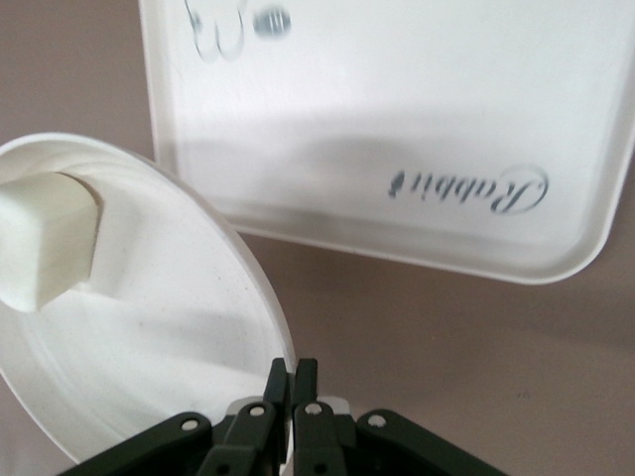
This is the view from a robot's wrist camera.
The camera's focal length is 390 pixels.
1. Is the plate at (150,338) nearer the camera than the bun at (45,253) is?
Nope
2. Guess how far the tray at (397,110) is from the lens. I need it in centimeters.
Approximately 22.6 centimeters
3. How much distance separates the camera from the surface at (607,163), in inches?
Approximately 7.4 inches
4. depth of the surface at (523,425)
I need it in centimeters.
Approximately 25.0 centimeters
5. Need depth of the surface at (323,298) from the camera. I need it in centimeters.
Approximately 28.9 centimeters
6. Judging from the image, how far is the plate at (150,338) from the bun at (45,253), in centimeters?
Approximately 7.1 centimeters
